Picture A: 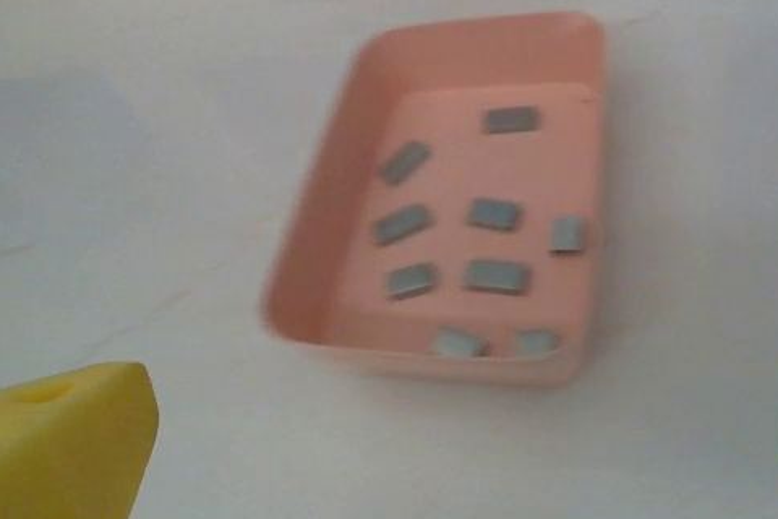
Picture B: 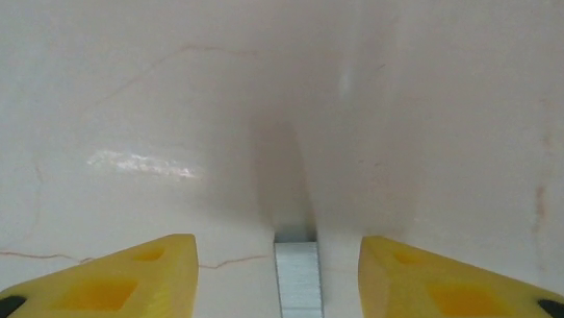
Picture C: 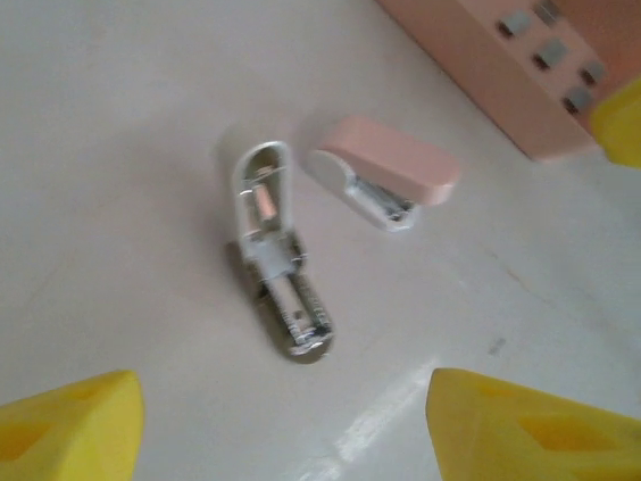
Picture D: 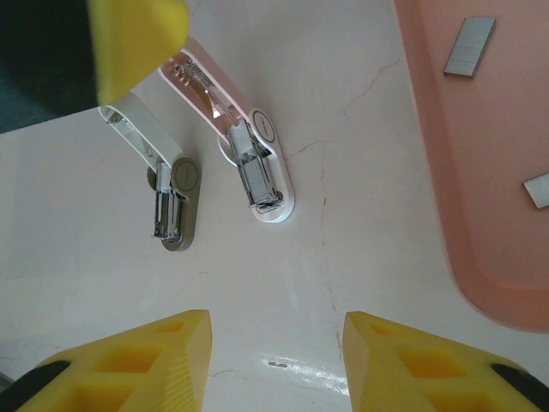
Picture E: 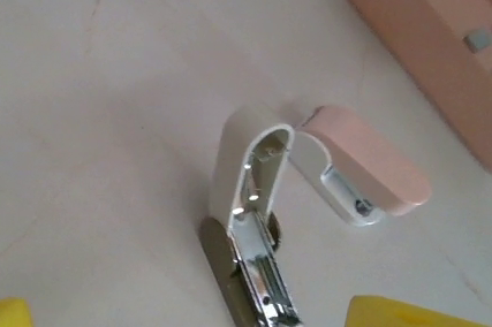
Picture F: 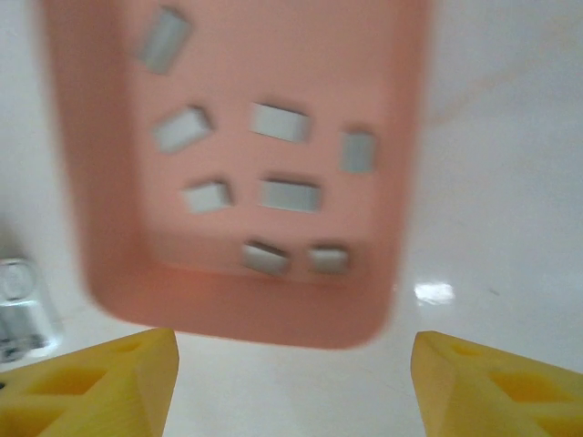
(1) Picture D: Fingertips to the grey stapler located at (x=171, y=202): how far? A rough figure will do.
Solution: Distance is 0.16 meters.
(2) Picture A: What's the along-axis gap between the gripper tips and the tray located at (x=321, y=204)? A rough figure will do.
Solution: The tray located at (x=321, y=204): 0.19 meters.
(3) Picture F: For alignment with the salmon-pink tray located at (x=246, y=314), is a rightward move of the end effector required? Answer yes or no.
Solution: No.
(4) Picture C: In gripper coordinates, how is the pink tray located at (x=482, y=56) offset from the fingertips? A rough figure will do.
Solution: You'd move 0.11 meters to the right, 0.05 meters up and 0.19 meters forward.
